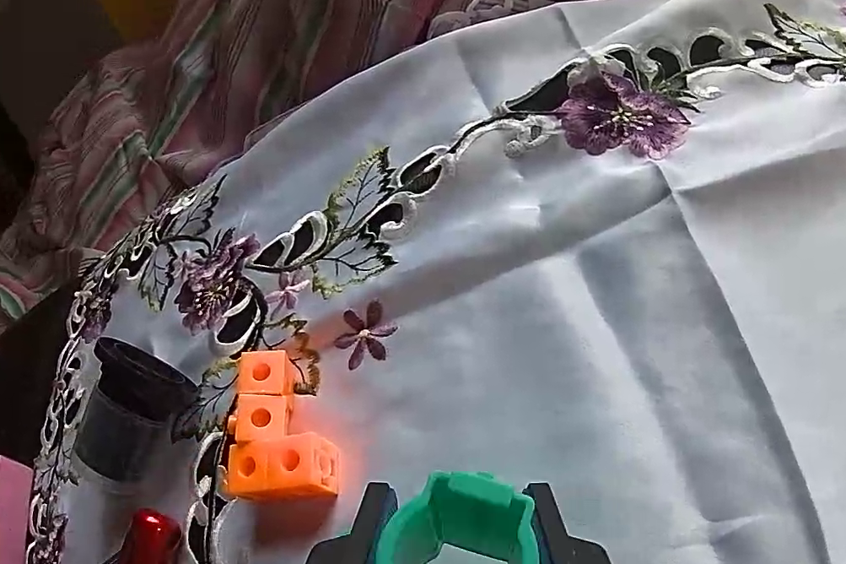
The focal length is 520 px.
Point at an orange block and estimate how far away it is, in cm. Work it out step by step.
Pixel: (292, 468)
Opposite edges: (280, 437), (284, 500)
Span in pixels = √((284 - 280)² + (500 - 437)²) = 63 px
Actual span ≈ 2.3 cm
Distance from the camera = focal length · actual span / span in pixels = 520 · 2.3 / 63 = 19.0 cm
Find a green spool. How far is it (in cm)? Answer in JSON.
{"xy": [475, 513], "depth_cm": 10.7}
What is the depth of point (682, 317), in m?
0.163
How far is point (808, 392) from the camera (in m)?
0.135
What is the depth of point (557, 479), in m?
0.157
